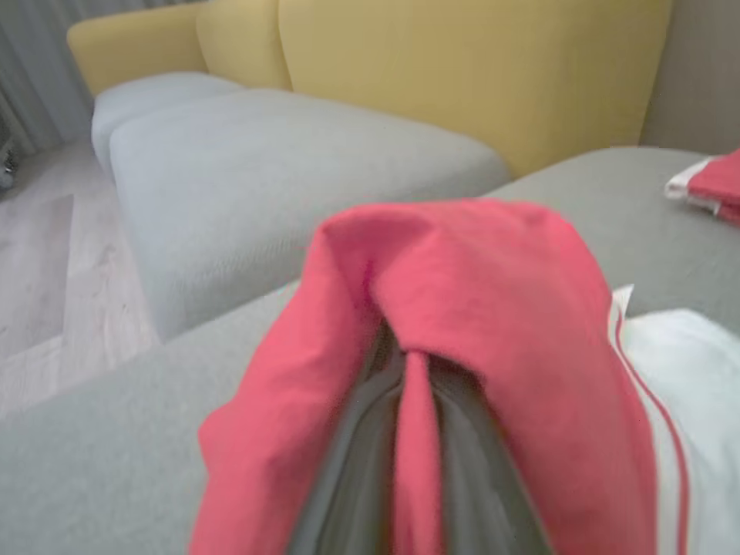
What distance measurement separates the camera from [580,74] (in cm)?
54.9

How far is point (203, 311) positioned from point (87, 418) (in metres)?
0.212

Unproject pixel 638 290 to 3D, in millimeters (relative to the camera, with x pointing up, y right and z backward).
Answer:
(-8, 173, -223)

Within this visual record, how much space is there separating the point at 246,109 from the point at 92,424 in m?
0.916

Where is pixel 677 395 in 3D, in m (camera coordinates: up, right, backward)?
(-0.050, 0.129, -0.141)

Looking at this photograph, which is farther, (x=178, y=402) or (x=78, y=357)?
(x=78, y=357)

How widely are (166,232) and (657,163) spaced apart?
60.8cm

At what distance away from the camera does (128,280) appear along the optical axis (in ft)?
3.740

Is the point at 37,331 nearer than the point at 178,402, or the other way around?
the point at 178,402

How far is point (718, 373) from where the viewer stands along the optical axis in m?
0.147

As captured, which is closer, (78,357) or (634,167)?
(634,167)

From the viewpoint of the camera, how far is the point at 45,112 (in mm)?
2727

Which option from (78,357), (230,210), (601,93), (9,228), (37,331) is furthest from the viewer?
(9,228)

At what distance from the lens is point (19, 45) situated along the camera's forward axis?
2.527 m

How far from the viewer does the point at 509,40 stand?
22.95 inches

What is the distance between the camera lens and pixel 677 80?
0.651m

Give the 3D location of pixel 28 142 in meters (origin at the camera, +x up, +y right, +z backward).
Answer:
(0.911, -2.309, -2.736)

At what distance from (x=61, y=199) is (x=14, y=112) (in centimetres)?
144.2

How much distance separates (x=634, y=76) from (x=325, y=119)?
573 millimetres

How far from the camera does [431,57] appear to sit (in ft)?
2.433

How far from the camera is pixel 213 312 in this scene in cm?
43.6

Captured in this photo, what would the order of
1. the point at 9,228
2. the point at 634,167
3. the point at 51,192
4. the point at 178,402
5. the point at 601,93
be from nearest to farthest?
the point at 178,402
the point at 634,167
the point at 601,93
the point at 9,228
the point at 51,192

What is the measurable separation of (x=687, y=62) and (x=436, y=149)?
1.683ft
